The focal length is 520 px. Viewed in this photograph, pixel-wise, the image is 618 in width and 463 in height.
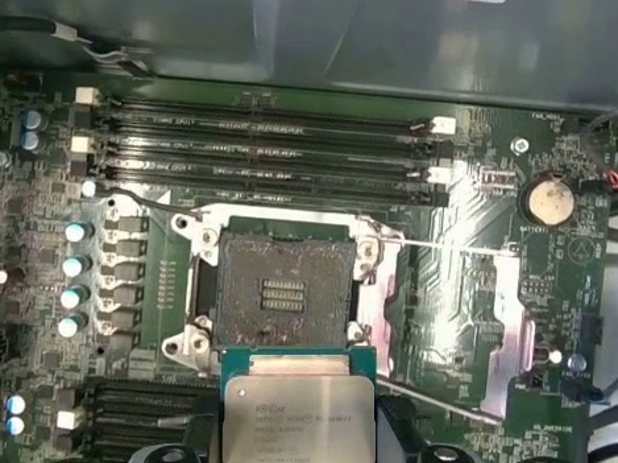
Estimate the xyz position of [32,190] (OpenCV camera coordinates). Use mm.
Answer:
(-123, -18, 223)

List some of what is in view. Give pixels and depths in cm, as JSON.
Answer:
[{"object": "cpu", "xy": [299, 426], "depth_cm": 14.9}]

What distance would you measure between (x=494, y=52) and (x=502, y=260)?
0.103 meters

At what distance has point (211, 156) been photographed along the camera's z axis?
227 mm

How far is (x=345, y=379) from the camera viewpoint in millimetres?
152

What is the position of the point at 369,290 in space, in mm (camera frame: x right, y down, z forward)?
(26, 25, 229)

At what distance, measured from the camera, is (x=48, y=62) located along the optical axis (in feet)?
0.699

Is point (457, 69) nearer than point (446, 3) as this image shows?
No

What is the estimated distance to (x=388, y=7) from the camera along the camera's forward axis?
0.456 feet

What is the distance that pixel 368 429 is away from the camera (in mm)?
151

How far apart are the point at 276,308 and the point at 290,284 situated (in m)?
0.012

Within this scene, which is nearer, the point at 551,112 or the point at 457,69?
the point at 457,69

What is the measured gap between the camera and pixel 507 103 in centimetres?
23.6

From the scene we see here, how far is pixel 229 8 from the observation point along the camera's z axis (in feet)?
0.481

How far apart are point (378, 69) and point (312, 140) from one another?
4.5cm

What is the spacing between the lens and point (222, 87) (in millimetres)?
227

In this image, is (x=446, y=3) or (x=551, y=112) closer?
(x=446, y=3)

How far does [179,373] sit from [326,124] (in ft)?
0.422
